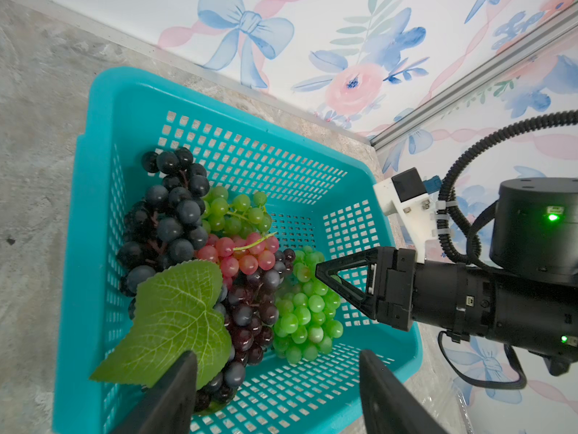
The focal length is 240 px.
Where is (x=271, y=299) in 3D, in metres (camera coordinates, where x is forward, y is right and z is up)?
(0.244, -0.018, -0.078)

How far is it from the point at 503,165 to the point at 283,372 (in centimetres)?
61.2

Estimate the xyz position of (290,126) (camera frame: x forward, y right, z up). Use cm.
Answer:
(46.4, 0.2, 15.9)

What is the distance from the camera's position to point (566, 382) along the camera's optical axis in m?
0.48

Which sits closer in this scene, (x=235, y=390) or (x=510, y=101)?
(x=235, y=390)

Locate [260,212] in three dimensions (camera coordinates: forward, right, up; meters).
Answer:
(0.280, -0.034, 0.004)

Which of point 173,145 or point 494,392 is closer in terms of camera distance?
point 173,145

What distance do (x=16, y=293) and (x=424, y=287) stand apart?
31.2 centimetres

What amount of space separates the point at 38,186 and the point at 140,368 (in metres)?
0.18

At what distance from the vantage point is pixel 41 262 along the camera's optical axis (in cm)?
18.2

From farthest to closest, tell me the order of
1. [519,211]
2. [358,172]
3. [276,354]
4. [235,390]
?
[358,172], [276,354], [235,390], [519,211]

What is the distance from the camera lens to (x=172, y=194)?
192 millimetres

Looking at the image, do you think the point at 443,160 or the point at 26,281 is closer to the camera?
the point at 26,281

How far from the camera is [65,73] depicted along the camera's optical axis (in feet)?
0.77

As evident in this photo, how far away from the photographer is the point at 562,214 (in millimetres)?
154

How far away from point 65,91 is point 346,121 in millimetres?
537

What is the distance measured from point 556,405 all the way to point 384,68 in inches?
27.32

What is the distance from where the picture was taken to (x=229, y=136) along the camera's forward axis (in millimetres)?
235

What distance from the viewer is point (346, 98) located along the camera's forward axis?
54.0 centimetres

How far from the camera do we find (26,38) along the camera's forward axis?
22.3 cm

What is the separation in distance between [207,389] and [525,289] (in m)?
0.24

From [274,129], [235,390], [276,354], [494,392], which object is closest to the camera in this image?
[235,390]

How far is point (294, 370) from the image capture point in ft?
0.84
